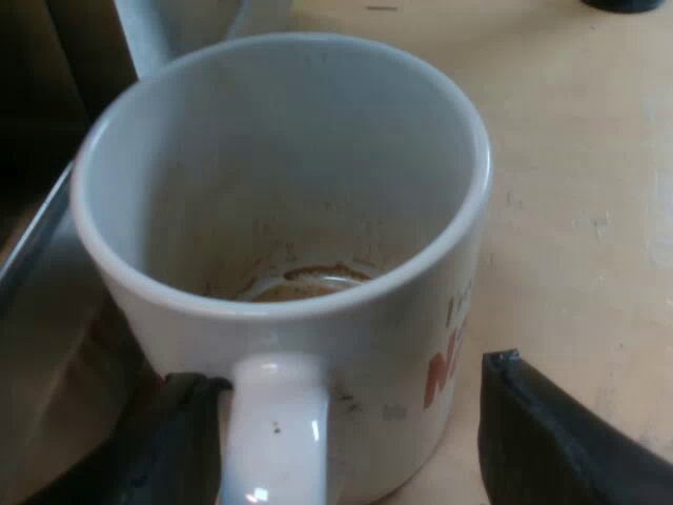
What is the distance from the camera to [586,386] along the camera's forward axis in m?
0.20

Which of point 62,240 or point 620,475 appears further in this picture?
point 62,240

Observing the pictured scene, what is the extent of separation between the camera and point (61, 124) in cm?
19.1

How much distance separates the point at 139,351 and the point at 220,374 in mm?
78

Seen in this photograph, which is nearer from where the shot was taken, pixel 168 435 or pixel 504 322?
pixel 168 435

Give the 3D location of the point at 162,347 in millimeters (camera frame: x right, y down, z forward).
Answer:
(-34, 16, 121)

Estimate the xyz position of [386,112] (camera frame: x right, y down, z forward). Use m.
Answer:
(0.010, -0.037, 0.155)

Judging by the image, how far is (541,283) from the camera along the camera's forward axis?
224 millimetres

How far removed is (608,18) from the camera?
0.33 metres

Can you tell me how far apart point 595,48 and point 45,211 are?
0.26 meters

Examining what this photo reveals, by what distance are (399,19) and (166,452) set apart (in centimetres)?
29.1

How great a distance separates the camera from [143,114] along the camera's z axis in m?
0.14

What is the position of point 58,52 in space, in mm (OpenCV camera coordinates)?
(-77, -57, 174)

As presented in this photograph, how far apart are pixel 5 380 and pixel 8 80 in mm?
90

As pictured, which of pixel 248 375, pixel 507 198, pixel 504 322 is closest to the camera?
pixel 248 375

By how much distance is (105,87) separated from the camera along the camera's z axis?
0.18 metres

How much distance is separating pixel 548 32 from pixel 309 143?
0.21 meters

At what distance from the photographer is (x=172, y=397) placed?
107mm

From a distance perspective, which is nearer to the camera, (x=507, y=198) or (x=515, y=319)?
(x=515, y=319)

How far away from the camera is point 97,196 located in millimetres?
129

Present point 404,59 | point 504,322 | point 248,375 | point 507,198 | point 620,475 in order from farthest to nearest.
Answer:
point 507,198
point 504,322
point 404,59
point 248,375
point 620,475

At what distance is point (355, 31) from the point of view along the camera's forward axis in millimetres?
330

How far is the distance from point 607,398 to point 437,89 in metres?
0.11
